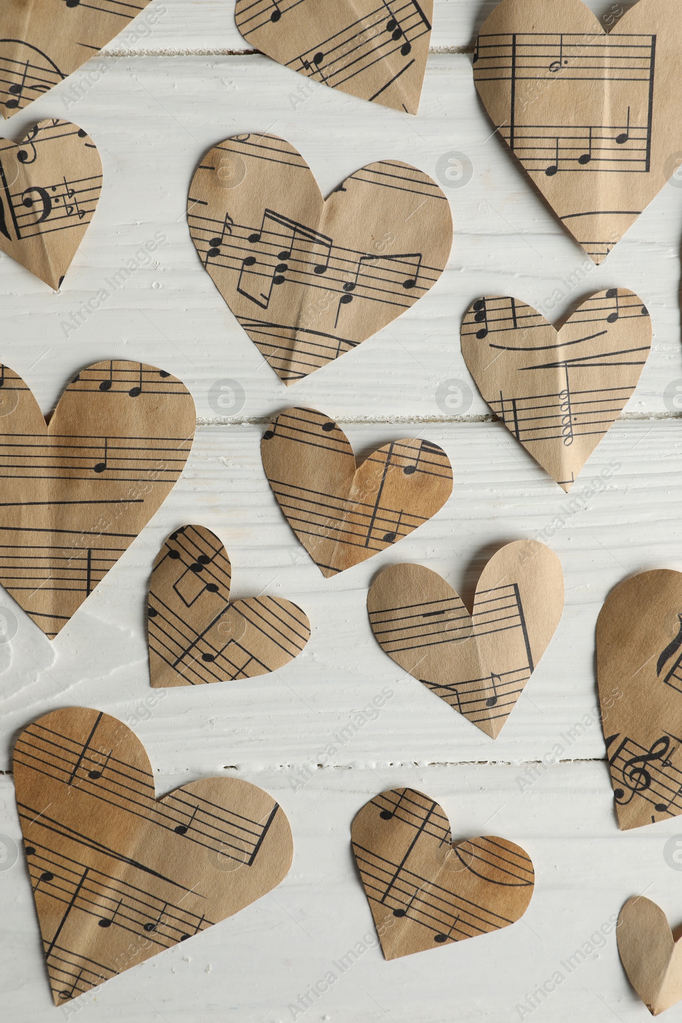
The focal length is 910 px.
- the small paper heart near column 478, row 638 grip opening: 4.5 centimetres
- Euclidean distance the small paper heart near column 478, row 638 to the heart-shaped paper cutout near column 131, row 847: 9.9 centimetres
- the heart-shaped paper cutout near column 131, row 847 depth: 22.3 centimetres
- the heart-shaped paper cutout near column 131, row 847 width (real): 6.6 centimetres
